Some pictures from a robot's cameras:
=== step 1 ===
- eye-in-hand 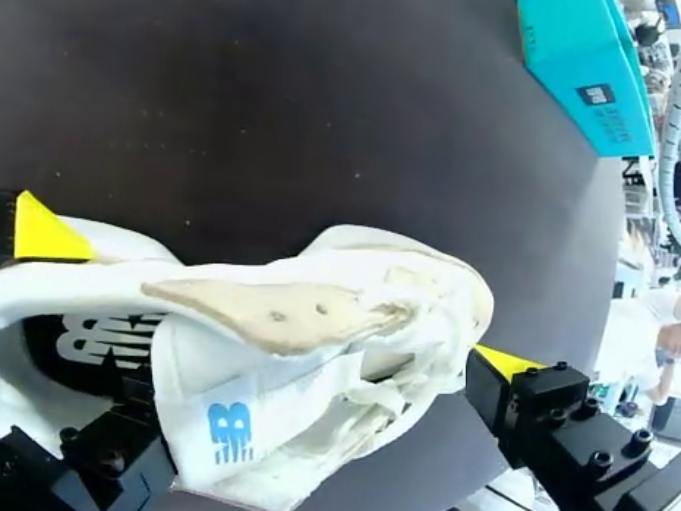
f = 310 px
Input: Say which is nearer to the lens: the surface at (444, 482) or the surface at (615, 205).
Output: The surface at (444, 482)
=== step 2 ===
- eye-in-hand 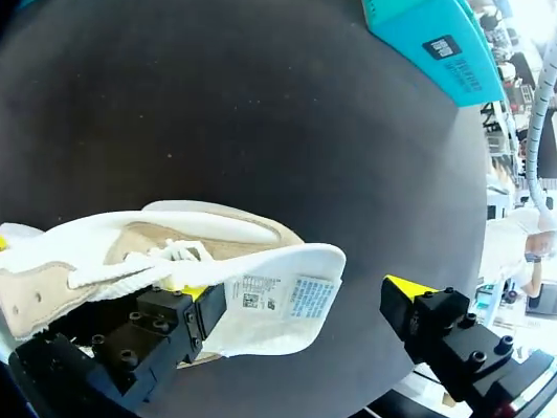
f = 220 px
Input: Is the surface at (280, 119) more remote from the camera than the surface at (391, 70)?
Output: No
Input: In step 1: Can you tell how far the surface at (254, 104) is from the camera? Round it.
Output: Around 16 cm
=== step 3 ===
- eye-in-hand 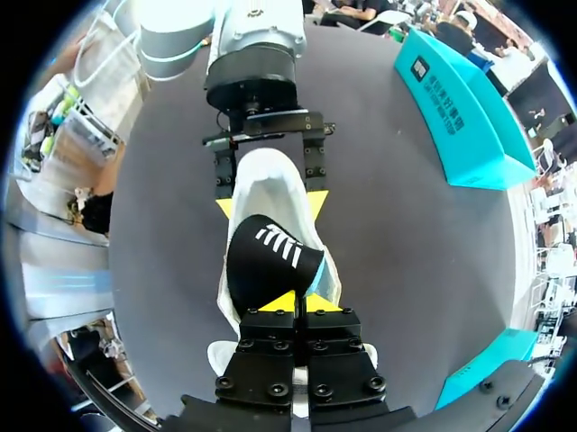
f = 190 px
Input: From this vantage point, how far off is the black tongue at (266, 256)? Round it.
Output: Around 10 cm
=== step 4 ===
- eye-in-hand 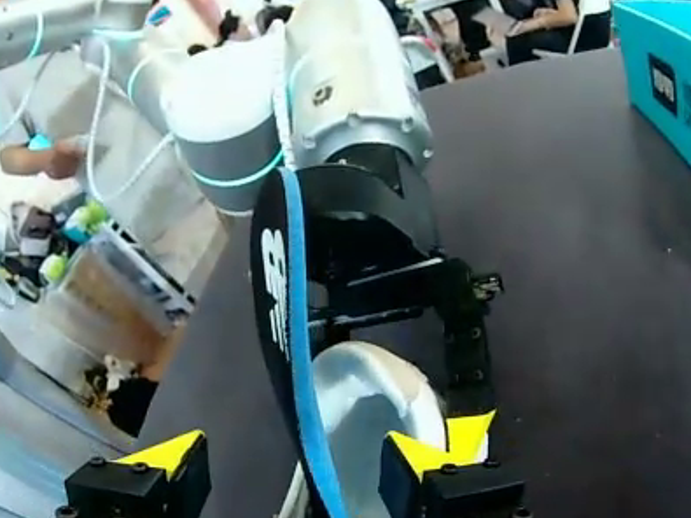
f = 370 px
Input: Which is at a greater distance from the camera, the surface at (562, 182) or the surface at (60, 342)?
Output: The surface at (60, 342)
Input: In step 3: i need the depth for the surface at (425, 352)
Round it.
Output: Around 22 cm
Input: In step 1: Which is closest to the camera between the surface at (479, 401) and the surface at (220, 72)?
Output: The surface at (479, 401)
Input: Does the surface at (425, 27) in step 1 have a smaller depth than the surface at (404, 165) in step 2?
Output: Yes
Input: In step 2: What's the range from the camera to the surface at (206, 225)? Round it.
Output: Around 13 cm
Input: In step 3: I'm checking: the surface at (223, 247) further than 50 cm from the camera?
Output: No
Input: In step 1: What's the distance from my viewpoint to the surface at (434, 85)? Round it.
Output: Around 22 cm
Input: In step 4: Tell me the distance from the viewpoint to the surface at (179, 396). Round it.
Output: Around 37 cm
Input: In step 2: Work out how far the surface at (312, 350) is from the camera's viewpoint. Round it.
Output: Around 21 cm
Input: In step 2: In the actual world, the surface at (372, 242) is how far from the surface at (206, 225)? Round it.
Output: Around 18 cm
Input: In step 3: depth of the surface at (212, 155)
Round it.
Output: Around 25 cm
